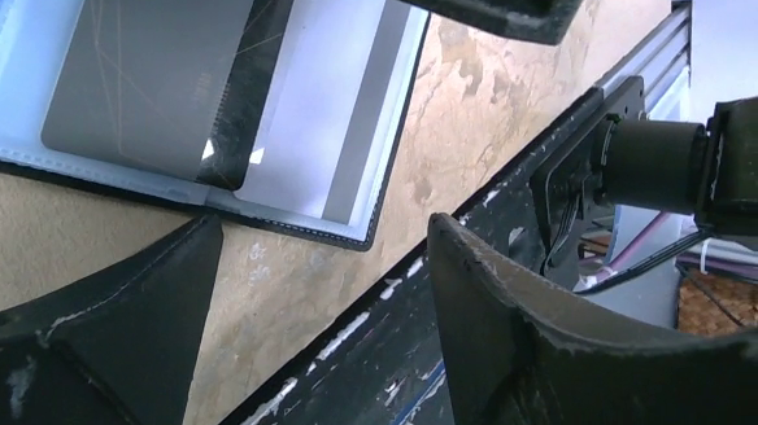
1. Would the right arm have the shorter reach to the grey credit card at 168,70, if arms stood at the photo's left and right edges?
no
2. Suppose the grey credit card at 168,70 and a cup placed at the exact middle of the image trade positions. Which way does the cup travel, right or left?
left
